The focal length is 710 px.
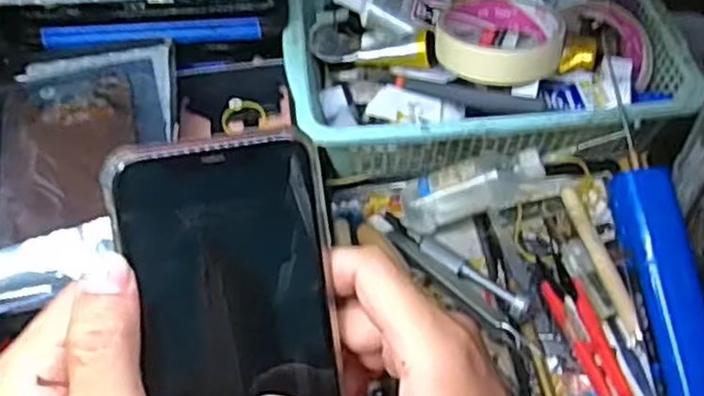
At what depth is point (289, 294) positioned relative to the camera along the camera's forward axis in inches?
11.22

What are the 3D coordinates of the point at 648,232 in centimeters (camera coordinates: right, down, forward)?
(16.7, 1.9, 39.2)

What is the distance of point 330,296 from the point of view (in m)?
0.289

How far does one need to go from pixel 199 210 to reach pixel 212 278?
0.027 metres

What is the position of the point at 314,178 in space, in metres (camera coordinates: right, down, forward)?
(-0.014, -0.008, 0.281)

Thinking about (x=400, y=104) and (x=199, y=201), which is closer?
(x=199, y=201)

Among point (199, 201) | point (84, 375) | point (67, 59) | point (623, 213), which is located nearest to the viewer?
point (84, 375)

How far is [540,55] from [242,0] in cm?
20.1

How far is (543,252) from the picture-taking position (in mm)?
448

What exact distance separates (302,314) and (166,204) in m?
0.068

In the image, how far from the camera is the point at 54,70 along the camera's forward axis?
458 millimetres

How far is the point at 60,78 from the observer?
451 millimetres

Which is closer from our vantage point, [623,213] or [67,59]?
[623,213]

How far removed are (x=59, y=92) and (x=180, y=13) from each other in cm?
9.2

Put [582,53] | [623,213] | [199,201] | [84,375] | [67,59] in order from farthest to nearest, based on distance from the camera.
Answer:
[582,53] → [67,59] → [623,213] → [199,201] → [84,375]

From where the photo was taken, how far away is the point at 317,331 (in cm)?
29.0

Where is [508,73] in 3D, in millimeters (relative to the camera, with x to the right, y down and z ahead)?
(101, -80, 444)

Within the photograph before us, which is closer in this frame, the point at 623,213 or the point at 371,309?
the point at 371,309

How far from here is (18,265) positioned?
0.342 meters

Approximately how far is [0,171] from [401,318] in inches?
10.02

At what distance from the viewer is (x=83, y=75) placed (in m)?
0.453

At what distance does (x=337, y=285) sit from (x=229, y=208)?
2.08 inches

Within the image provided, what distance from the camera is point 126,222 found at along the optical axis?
266mm
